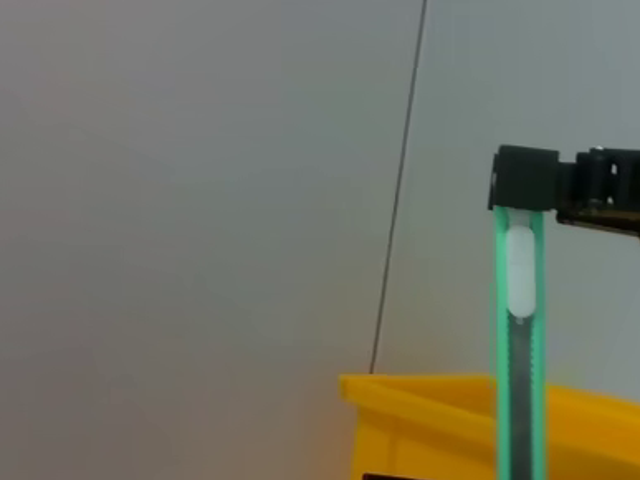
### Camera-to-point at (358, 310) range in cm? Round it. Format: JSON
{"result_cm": 52}

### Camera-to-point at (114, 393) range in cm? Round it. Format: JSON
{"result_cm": 43}

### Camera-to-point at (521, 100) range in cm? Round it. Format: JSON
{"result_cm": 58}

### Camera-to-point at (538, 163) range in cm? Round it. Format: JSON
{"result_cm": 29}

